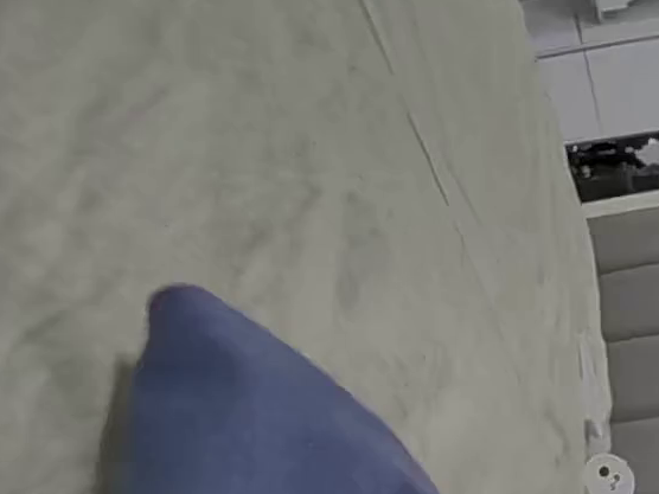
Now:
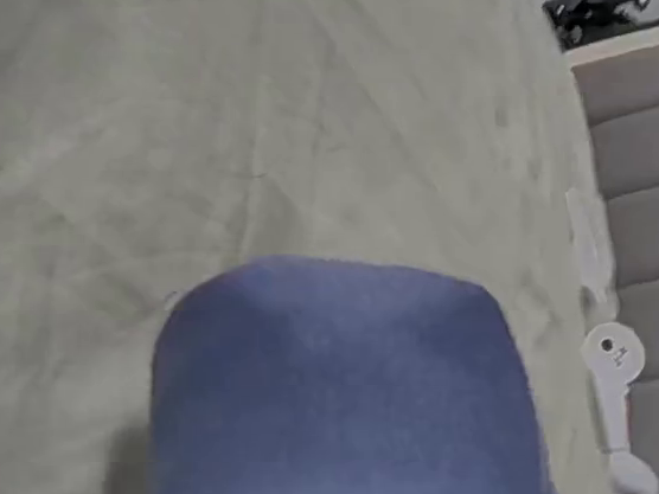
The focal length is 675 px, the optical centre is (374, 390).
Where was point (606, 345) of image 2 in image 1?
[602, 472]
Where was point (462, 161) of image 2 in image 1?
[521, 317]
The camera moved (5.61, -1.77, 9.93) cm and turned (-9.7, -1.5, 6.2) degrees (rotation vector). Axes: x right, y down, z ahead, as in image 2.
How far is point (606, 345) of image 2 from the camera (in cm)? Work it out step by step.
Match in image 1: (602, 472)
Lens distortion: too large to triangulate
Depth ≈ 67.6 cm
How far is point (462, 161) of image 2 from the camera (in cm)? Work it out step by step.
Match in image 1: (521, 317)
Lens distortion: too large to triangulate
Depth ≈ 33.6 cm
